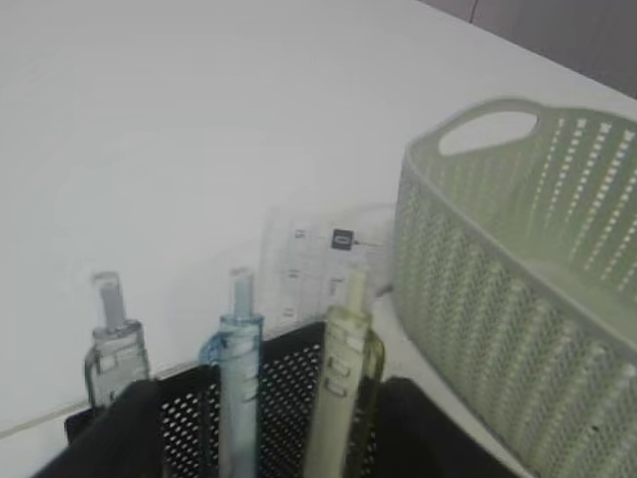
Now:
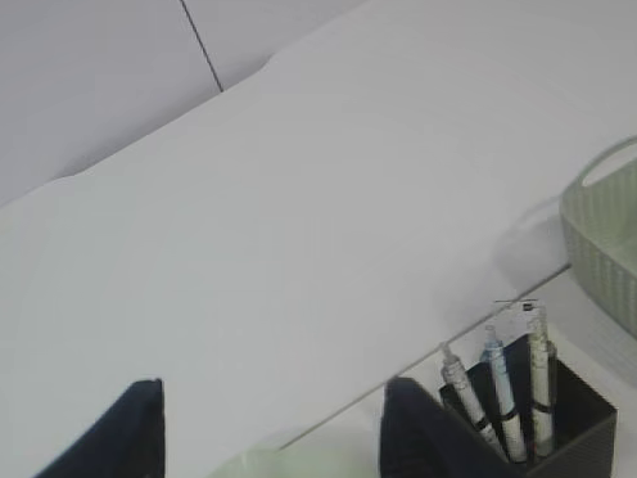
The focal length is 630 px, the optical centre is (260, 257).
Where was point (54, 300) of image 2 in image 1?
out of view
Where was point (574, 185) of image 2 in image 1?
[426, 142]
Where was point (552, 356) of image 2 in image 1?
[372, 375]
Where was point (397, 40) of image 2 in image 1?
[218, 12]
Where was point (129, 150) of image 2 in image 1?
out of view
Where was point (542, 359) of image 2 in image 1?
[349, 372]
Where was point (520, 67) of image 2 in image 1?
[356, 69]
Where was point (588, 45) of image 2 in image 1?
[435, 70]
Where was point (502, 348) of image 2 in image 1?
[260, 338]
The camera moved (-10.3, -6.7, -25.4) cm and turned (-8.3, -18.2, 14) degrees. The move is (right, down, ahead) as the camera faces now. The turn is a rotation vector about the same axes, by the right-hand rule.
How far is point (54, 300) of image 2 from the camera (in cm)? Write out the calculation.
Match in image 1: out of view, so can't triangulate
Depth ~ 76.8 cm
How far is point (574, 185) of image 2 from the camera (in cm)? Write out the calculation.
Match in image 1: (426, 142)
Lens distortion: small
Corrected for the turn = (426, 142) rotated by (8.3, 18.2, -14) degrees = (626, -53)
Shift in y = -53 - 185 = -238 px
Pixels from centre = -53 - 257 = -310 px
Depth = (focal length * move down - pixels from centre * move ahead) / shift = (630 * (-6.7) - (-310) * (-25.4)) / (-238) = (-4221 - 7874) / (-238) = -12095 / (-238) = 50.8 cm
